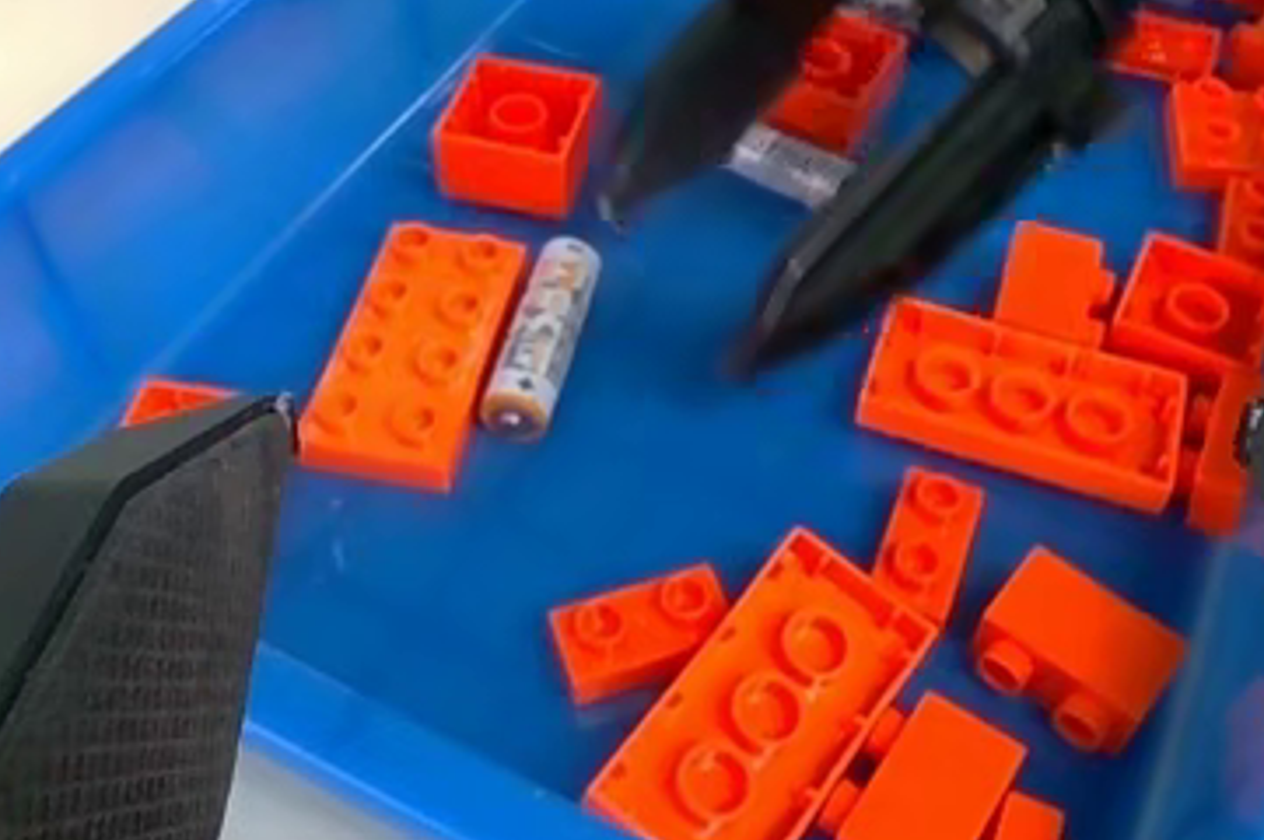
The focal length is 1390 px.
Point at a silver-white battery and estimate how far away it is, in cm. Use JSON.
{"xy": [554, 306], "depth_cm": 27.3}
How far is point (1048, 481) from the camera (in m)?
0.26
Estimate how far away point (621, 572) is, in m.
0.25
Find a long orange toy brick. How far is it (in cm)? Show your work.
Position in the image: (726, 771)
Endpoints: (691, 664), (841, 773)
Apparent span = √((841 − 691)² + (773 − 664)²) = 185 px
True span ≈ 2.9 cm
Depth = focal length × true span / apparent span = 1390 × 2.9 / 185 = 21.8 cm
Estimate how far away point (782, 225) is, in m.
0.31
